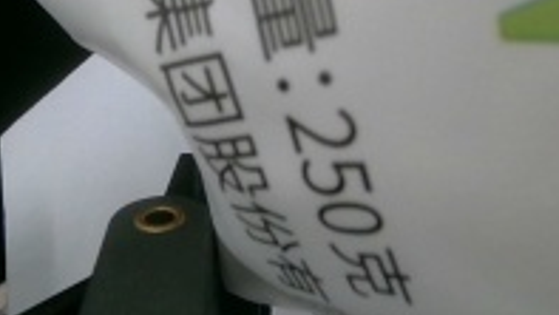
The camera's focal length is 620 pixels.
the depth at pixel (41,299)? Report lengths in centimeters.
31.4 cm

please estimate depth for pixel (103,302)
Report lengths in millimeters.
77 mm

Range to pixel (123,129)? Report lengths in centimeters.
36.5 cm

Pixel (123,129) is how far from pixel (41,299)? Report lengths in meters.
0.103 m

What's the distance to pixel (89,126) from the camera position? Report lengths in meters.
0.392 m

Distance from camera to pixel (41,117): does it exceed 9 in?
Yes

